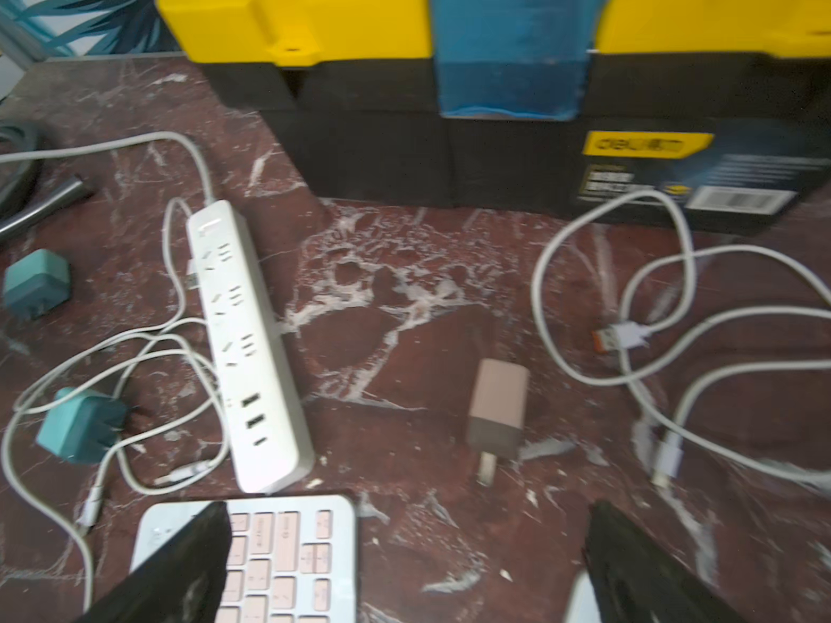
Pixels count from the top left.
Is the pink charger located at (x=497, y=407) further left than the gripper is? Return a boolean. false
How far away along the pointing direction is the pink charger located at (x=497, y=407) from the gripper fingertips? about 86 mm
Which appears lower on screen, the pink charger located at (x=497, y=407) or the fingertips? the fingertips
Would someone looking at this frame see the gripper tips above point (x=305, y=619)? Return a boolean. true
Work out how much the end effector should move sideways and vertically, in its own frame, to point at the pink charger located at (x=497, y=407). right 47 mm, then down 37 mm
